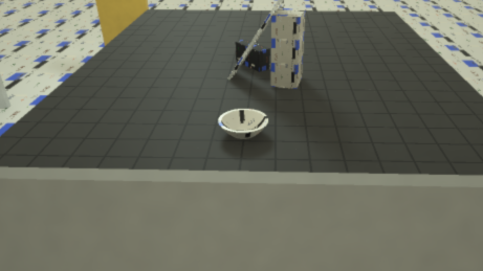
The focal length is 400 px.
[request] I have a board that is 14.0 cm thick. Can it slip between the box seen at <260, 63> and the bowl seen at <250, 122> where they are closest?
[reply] Yep.
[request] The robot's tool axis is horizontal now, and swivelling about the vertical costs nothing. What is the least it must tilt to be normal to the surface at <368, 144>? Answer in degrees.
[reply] Approx. 90 degrees.
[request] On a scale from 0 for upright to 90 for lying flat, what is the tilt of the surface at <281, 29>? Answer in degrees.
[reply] Approx. 0 degrees.
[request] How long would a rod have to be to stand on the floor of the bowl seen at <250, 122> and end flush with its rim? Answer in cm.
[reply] Approx. 2.3 cm.
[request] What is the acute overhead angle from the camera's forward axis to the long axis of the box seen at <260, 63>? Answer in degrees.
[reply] Approx. 35 degrees.
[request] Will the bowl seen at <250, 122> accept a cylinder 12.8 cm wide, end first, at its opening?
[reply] Nope.
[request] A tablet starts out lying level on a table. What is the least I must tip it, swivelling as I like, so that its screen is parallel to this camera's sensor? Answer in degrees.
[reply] Approx. 59 degrees.
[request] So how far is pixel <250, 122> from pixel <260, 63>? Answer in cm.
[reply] Approx. 26.6 cm.
